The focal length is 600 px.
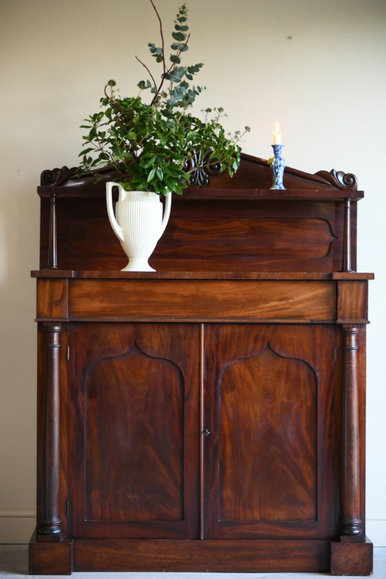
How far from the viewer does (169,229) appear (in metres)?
2.54

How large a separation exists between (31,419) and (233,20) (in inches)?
77.2

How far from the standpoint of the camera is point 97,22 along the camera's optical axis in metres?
2.62

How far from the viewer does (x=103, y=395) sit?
2150 millimetres

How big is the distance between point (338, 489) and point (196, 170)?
1.34m

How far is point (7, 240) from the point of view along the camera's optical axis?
8.61 feet

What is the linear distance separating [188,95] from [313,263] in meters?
0.86

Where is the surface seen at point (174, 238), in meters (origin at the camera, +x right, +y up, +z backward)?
(-0.08, 0.22, -2.54)

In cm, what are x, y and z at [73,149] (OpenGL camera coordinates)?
(-52, 62, -262)

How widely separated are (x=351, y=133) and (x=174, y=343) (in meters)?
1.26

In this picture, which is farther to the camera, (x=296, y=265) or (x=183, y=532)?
(x=296, y=265)

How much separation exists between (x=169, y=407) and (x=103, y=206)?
90 centimetres

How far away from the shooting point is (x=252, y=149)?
2.61 metres

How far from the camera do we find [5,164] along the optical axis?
2619 mm

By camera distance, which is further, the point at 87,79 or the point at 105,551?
the point at 87,79

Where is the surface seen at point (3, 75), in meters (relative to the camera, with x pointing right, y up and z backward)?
(-0.83, 0.94, -2.62)

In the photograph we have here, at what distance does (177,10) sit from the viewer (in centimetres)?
261

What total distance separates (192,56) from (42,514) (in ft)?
6.40

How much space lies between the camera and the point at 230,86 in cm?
261

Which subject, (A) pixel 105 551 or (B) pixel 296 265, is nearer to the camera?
(A) pixel 105 551

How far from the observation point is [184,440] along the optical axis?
2.14 meters
